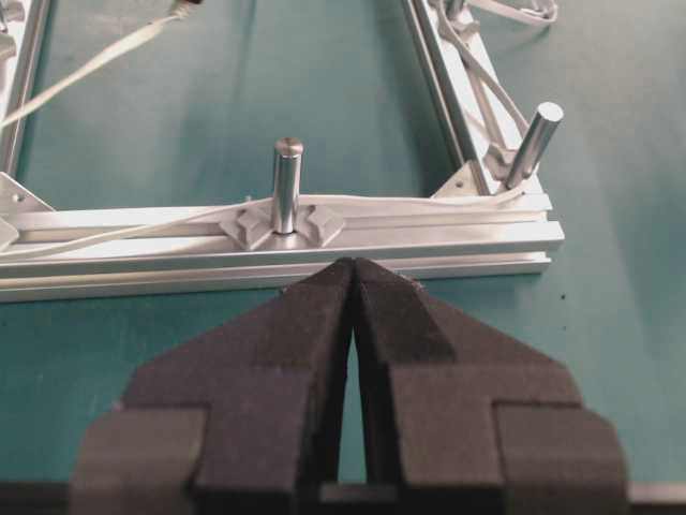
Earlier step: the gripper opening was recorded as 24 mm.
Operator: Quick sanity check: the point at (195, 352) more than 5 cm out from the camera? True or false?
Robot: true
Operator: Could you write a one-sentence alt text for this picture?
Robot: A dark two-fingered gripper points toward a silver metal frame with upright metal pins on a green surface.
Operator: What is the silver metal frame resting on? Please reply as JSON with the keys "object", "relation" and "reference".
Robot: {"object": "silver metal frame", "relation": "on", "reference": "green surface"}
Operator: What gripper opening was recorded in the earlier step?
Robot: The gripper opening was recorded as 24 mm.
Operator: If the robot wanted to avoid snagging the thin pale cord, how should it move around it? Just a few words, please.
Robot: Slowly, keeping the fingers clear of it
